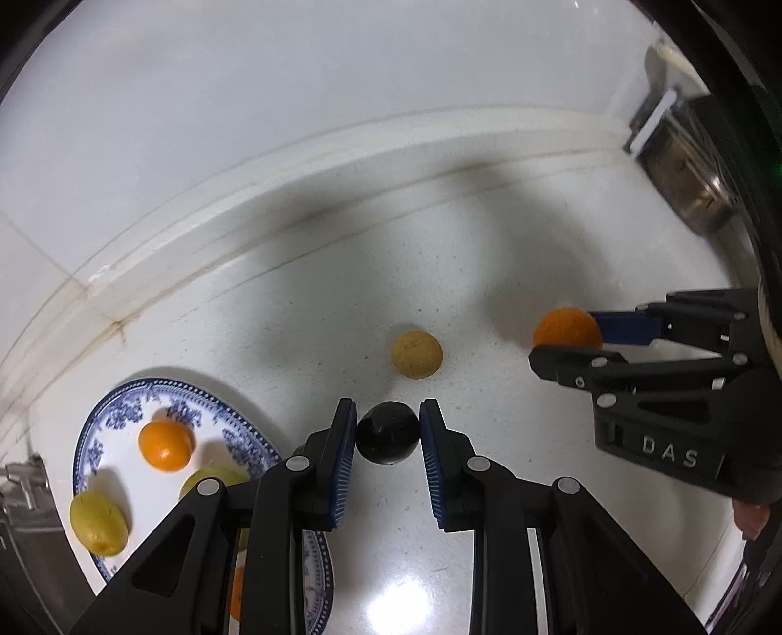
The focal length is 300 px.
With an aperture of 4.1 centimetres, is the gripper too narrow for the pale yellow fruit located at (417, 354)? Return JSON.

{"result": false}

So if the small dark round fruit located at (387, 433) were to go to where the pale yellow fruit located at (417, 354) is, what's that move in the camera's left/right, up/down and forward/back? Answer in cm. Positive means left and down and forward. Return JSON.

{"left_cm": -2, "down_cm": -3, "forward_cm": 5}

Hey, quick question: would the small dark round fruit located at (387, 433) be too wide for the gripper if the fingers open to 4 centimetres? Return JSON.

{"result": false}

